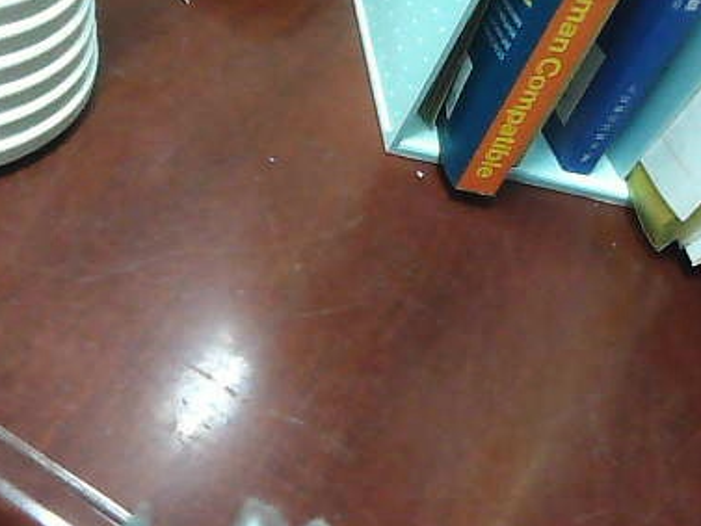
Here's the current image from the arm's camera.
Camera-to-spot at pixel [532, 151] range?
~403 mm
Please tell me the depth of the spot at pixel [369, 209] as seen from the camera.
~338 mm
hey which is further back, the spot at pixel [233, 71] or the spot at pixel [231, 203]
the spot at pixel [233, 71]
